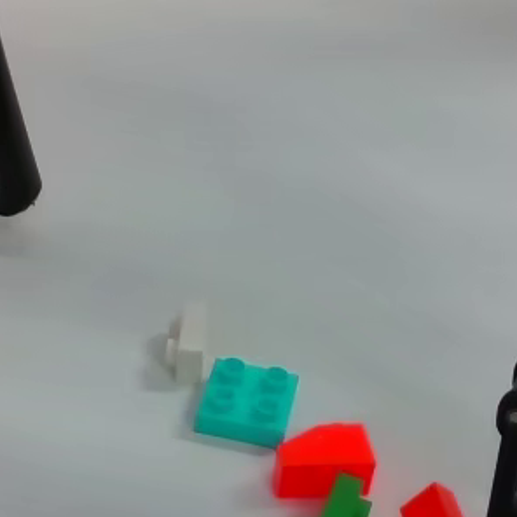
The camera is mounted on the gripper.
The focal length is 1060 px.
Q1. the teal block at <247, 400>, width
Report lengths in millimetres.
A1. 30 millimetres

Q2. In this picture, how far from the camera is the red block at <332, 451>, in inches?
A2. 13.4 inches, roughly.

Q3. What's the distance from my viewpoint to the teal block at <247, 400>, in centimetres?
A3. 36.5 centimetres.

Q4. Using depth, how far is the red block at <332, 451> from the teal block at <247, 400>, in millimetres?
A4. roughly 39 millimetres

